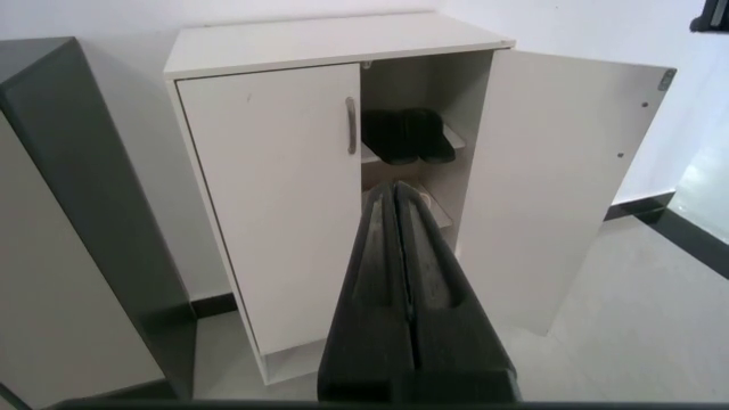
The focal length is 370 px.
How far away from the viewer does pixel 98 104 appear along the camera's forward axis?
663 mm

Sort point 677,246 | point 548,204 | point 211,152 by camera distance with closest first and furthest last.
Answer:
1. point 211,152
2. point 548,204
3. point 677,246

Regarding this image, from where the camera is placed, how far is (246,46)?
0.544m

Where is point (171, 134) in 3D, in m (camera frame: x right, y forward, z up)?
(-0.377, 0.762, 0.151)

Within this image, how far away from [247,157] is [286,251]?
0.196 meters

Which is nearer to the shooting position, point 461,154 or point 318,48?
point 318,48

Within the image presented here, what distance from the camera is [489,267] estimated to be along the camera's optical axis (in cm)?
80.7

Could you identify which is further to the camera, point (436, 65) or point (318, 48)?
point (436, 65)

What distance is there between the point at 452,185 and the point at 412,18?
329mm

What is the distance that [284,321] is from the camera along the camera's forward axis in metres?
0.785

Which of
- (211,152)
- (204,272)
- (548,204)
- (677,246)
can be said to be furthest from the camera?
(677,246)

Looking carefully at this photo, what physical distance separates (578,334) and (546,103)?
0.752 m

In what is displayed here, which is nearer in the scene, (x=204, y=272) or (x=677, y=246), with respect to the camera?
(x=204, y=272)

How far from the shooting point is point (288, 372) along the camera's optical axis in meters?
0.939

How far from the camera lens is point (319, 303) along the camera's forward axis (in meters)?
0.783

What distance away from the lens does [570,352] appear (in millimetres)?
999

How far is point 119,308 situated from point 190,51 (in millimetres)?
435

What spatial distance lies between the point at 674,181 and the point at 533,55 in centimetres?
125.9

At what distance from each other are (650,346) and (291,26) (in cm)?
119.4

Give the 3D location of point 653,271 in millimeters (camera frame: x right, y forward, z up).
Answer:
(927, 1196, -194)

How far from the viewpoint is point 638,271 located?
1.193 metres

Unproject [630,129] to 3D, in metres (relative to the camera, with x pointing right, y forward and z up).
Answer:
(0.387, 0.542, 0.116)

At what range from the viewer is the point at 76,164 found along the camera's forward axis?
0.557 meters
